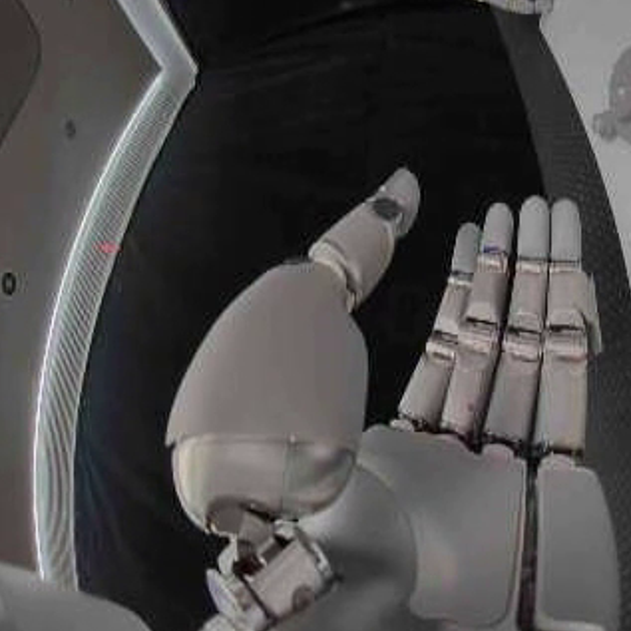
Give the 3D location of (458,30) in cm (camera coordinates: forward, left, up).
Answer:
(79.6, -58.2, 102.0)

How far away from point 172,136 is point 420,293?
1.717 metres

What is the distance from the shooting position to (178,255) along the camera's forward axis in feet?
3.592

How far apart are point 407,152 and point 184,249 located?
0.933m

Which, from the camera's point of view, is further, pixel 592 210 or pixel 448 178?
pixel 448 178

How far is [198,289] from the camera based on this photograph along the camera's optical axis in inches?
38.73

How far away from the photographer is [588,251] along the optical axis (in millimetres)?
192

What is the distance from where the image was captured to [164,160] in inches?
56.60

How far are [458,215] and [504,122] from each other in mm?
353

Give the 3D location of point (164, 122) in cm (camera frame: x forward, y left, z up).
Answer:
(148.4, 106.0, 94.9)

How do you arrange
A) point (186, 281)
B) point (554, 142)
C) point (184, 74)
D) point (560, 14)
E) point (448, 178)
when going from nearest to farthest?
point (560, 14) < point (554, 142) < point (448, 178) < point (186, 281) < point (184, 74)

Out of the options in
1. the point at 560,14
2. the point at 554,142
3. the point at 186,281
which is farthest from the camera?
the point at 186,281

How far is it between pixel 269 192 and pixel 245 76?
0.868m

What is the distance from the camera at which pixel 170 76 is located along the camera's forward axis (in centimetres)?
138.9

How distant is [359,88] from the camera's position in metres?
0.917

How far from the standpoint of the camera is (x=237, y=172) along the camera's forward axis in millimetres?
1068

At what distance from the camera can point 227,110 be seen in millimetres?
1276

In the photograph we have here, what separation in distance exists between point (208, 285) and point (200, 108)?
3.587 ft

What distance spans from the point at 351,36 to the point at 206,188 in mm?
929

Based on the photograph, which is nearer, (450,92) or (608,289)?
(608,289)

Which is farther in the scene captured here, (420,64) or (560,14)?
(420,64)

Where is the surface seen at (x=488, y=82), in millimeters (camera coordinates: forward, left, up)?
(676, -595, 677)

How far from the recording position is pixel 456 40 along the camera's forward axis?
787 mm
